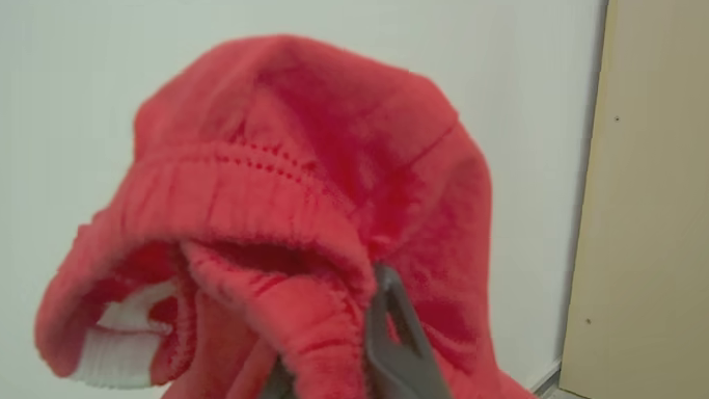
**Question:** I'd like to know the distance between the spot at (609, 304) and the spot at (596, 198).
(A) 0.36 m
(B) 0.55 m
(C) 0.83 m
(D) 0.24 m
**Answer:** D

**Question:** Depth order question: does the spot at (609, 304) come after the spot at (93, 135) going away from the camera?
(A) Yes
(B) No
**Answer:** A

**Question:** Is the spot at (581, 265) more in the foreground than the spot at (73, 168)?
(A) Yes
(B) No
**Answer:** B

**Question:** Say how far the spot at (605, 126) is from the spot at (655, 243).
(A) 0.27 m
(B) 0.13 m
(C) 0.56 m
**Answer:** A

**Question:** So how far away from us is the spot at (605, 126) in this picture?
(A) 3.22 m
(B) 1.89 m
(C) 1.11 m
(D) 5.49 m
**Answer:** C

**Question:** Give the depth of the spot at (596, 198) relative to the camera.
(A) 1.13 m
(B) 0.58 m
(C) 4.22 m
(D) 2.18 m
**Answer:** A

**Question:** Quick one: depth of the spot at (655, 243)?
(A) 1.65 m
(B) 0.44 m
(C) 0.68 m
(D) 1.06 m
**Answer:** D

